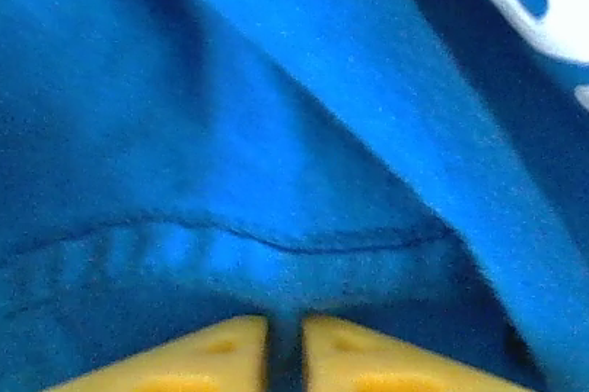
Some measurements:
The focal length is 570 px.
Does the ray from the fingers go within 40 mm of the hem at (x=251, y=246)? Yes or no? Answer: yes
